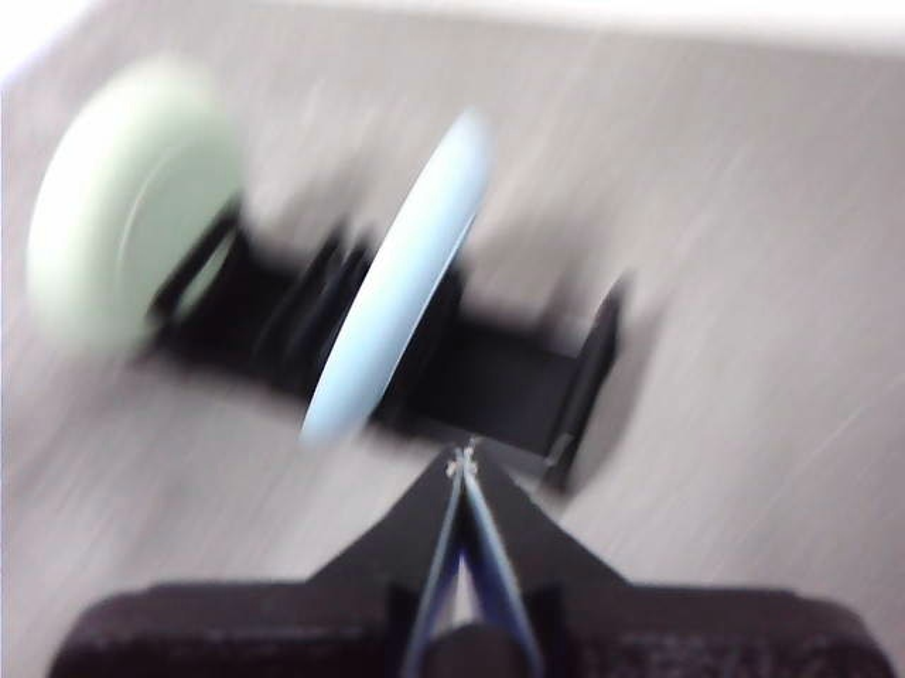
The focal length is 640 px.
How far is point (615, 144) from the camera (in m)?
0.575
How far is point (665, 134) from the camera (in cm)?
57.1
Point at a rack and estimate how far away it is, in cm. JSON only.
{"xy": [509, 383], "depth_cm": 44.7}
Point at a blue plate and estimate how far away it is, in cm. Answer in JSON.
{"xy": [398, 283], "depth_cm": 29.3}
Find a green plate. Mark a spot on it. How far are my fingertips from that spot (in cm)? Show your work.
Where the fingertips would meet: at (463, 459), depth ~ 13.4 cm
Green plate: at (129, 198), depth ~ 39.0 cm
Ahead = object depth - fingertip depth = 39.0 - 13.4 = 25.6 cm
Right of the fingertips ~ -20.3 cm
Down from the fingertips ~ -11.0 cm
Straight-line distance = sqrt(ahead**2 + right**2 + down**2) = sqrt(25.6**2 + (-20.3)**2 + (-11.0)**2) = 34.5 cm
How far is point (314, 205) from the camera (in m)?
0.594
